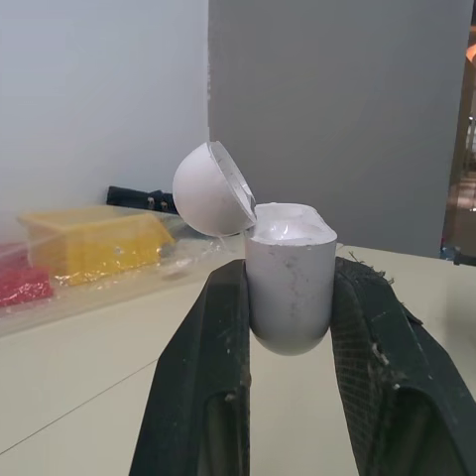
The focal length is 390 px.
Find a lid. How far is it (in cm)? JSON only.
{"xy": [214, 202], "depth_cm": 8.6}
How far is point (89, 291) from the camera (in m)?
0.433
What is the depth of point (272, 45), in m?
0.871
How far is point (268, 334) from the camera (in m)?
0.084
